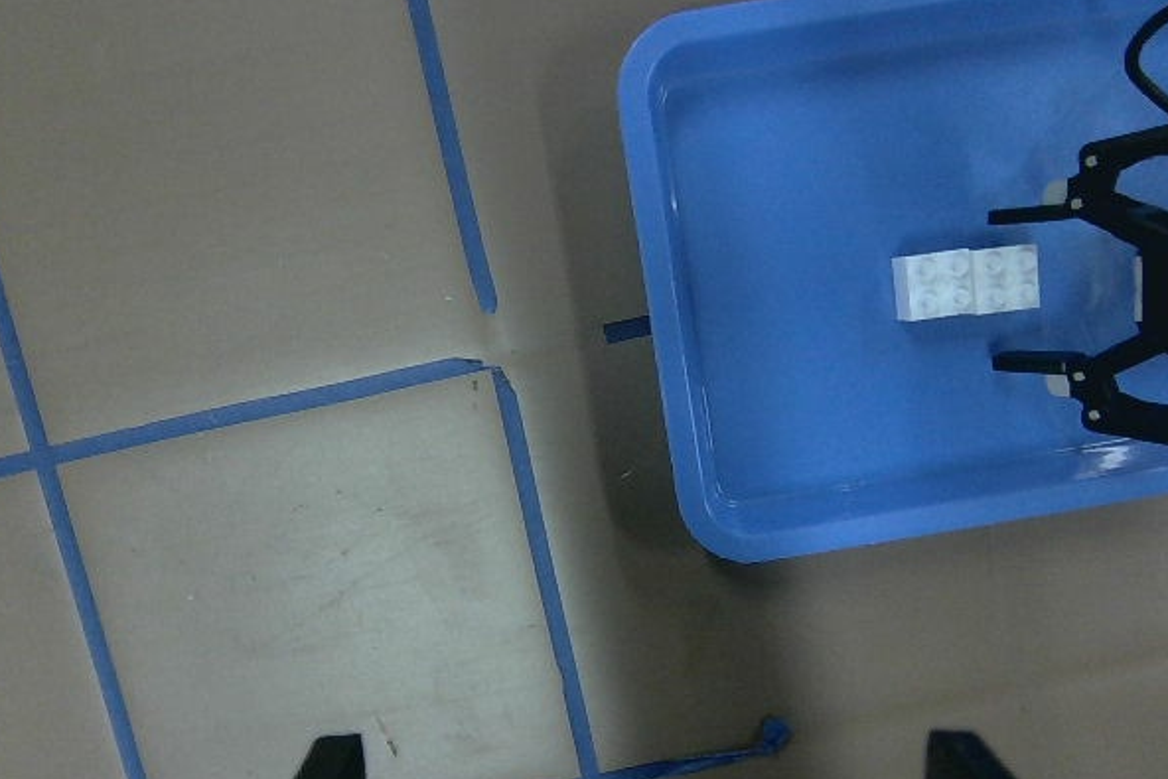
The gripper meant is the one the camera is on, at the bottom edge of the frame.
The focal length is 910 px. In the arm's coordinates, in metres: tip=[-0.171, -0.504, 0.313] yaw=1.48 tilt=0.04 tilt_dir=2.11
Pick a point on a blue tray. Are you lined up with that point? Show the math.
Blue tray: pixel (817, 135)
Where the gripper would land: (586, 470)
Gap right in the picture ≈ 0.120 m
Gap up in the picture ≈ 0.170 m
Picture right, in the arm's axes = (cos(yaw), sin(yaw)) = (cos(1.48), sin(1.48)) = (0.091, 0.996)
Picture up, in the arm's axes = (-sin(yaw), cos(yaw)) = (-0.996, 0.091)
Move = gap right * picture right + gap up * picture up = 0.120 * (0.091, 0.996) + 0.170 * (-0.996, 0.091) = (-0.158, 0.135) m
New position = tip + move = (-0.171, -0.504) + (-0.158, 0.135) = (-0.329, -0.369) m
Distance to move = sqrt((-0.158)^2 + 0.135^2) = 0.208 m
Lined up (within 0.02 m)? 0.208 >= 0.02, so no
